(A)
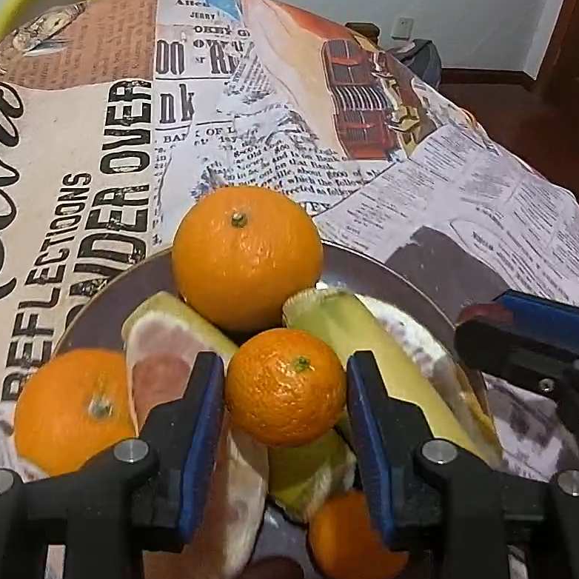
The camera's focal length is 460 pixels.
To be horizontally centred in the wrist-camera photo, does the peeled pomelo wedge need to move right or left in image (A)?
right

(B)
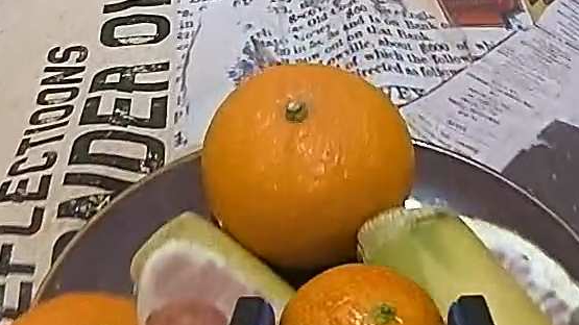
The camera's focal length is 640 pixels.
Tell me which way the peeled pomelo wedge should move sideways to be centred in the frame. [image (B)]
right

